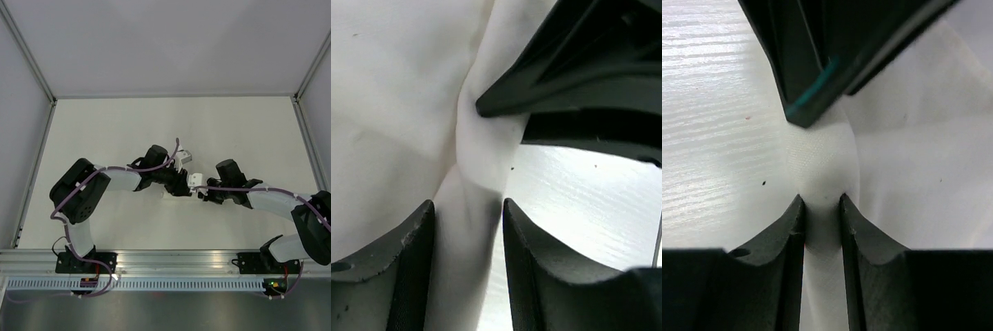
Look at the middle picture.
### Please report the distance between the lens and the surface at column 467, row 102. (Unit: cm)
About 17.6cm

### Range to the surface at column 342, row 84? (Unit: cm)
About 14.4cm

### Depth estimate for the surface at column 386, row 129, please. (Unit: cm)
About 15.5cm

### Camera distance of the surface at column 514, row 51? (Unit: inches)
About 7.4in

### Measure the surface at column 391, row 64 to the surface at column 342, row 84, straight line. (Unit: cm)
About 2.7cm

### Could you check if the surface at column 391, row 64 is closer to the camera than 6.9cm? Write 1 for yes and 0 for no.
0

